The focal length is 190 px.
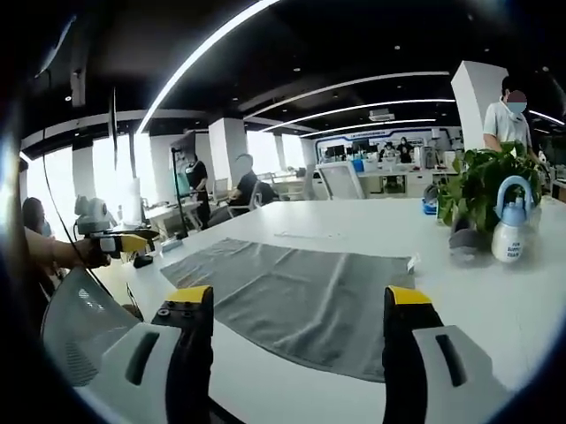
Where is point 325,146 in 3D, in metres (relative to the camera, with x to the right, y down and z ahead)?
(1.109, -2.068, 6.216)

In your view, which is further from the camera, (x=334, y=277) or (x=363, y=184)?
(x=363, y=184)

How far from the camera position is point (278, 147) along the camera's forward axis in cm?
570.4

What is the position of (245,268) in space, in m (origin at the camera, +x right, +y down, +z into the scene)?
(-0.133, 0.175, 0.493)

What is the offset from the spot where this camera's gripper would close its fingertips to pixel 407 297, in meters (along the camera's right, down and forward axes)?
(0.056, -0.001, -0.042)

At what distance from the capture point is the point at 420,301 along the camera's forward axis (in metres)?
0.077

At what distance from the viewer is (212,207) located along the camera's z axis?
4095 mm

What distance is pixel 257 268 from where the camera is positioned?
487 mm

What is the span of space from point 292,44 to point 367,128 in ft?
15.172

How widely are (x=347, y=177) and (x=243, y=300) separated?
113.8 cm

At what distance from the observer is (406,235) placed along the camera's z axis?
52.7cm

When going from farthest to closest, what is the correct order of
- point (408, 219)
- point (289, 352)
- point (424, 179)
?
point (424, 179), point (408, 219), point (289, 352)

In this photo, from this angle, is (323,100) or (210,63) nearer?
(210,63)

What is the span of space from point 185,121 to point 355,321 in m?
5.358

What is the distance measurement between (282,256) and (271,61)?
10.844ft

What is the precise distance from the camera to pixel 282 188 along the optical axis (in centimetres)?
345.8

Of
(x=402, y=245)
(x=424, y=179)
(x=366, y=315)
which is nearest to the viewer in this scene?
(x=366, y=315)

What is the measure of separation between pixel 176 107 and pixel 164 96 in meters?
1.336

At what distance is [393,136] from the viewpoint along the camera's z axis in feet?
18.303

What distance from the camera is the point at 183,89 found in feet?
8.855

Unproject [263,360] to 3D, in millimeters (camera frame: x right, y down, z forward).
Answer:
(-43, 226, 200)

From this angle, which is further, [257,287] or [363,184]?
[363,184]

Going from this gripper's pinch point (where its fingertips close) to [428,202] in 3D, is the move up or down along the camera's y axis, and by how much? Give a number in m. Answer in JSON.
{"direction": "up", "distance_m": 0.069}

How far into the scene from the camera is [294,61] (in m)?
2.572

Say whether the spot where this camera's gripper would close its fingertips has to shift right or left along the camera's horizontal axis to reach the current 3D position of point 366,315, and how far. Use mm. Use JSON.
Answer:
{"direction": "right", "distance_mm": 115}

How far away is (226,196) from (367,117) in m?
5.243

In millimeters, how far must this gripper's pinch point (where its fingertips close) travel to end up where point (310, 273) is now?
320
